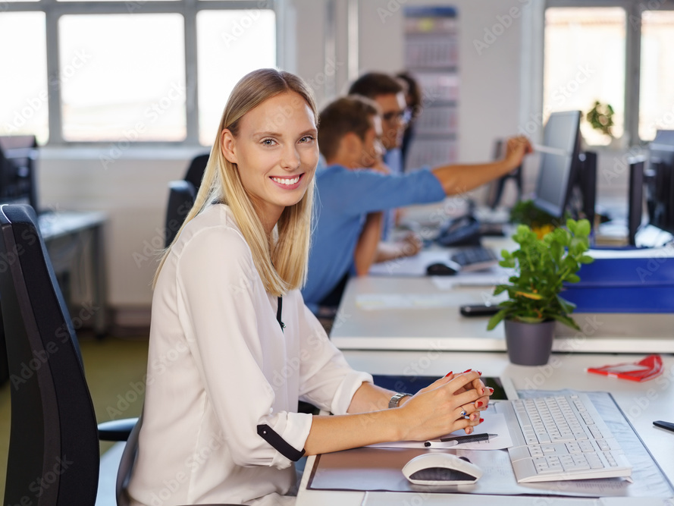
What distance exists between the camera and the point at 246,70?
18.2 feet

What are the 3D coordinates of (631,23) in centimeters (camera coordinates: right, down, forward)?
(220, -171, 581)

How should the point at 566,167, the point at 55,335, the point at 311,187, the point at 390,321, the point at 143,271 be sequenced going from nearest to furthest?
1. the point at 55,335
2. the point at 311,187
3. the point at 390,321
4. the point at 566,167
5. the point at 143,271

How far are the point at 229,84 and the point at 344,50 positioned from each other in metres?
0.85

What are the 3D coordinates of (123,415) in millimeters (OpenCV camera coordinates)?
(-947, 719, 3458)

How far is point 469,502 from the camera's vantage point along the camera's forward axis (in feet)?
3.48

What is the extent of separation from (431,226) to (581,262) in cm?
275

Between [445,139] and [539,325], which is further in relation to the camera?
[445,139]

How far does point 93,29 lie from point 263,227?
455cm

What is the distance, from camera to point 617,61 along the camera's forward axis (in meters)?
5.87

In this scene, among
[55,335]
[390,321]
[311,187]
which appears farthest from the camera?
[390,321]

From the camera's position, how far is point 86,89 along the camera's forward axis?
5482 millimetres

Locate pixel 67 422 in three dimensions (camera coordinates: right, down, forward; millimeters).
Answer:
(-406, 256, 1180)

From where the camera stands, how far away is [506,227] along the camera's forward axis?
4.26 metres

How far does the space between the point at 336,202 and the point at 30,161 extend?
2256 millimetres

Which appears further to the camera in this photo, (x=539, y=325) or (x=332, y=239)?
(x=332, y=239)

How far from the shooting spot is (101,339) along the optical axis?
4.99 metres

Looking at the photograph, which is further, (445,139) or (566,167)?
(445,139)

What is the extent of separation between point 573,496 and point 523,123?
488 centimetres

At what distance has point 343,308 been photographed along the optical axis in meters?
2.30

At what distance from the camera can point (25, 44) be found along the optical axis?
5454 millimetres

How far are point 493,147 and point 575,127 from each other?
2.86 meters

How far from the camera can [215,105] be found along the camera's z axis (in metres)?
5.55
